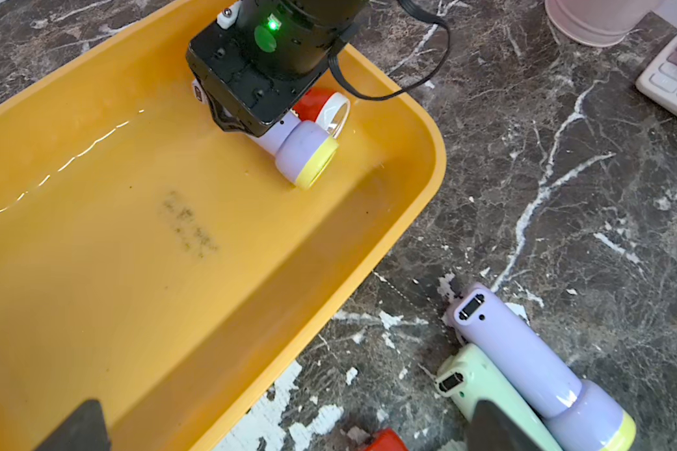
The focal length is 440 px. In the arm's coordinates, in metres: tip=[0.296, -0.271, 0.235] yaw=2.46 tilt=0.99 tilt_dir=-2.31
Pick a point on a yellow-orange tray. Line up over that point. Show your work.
Yellow-orange tray: at (81, 258)
Spot straight below the gripper: (259, 431)
Gap right in the image ≈ -0.136 m
Gap up in the image ≈ 0.107 m
Image right, in the arm's axes = (cos(yaw), sin(yaw)) = (cos(2.46), sin(2.46)) = (-0.777, 0.630)
Image up, in the arm's axes = (-sin(yaw), cos(yaw)) = (-0.630, -0.777)
Move = gap right × image right + gap up × image up = -0.136 × (-0.777, 0.630) + 0.107 × (-0.630, -0.777) = (0.038, -0.169) m
Goal = tip + move = (0.296, -0.271) + (0.038, -0.169) = (0.334, -0.440) m
Distance to move = √(0.038² + (-0.169)²) = 0.173 m
Lined up already (within 0.02 m)? 0.173 ≥ 0.02, so no
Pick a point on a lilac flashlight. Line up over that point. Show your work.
Lilac flashlight: at (300, 147)
Spot straight below the gripper: (259, 431)
Gap right in the image ≈ 0.025 m
Gap up in the image ≈ 0.176 m
Image right, in the arm's axes = (cos(yaw), sin(yaw)) = (cos(2.46), sin(2.46)) = (-0.777, 0.630)
Image up, in the arm's axes = (-sin(yaw), cos(yaw)) = (-0.630, -0.777)
Move = gap right × image right + gap up × image up = 0.025 × (-0.777, 0.630) + 0.176 × (-0.630, -0.777) = (-0.130, -0.121) m
Goal = tip + move = (0.296, -0.271) + (-0.130, -0.121) = (0.166, -0.392) m
Distance to move = √((-0.130)² + (-0.121)²) = 0.178 m
Lined up already (within 0.02 m)? 0.178 ≥ 0.02, so no
